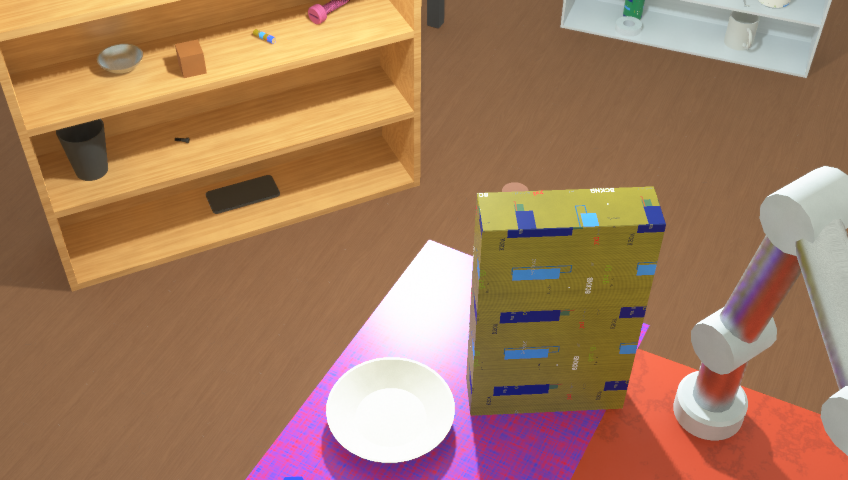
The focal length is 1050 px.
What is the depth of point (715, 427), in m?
1.196
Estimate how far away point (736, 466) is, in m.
1.195
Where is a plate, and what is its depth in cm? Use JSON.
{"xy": [390, 409], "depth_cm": 124.2}
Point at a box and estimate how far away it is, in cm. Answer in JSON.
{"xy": [559, 297], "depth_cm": 110.0}
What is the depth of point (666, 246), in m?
2.306
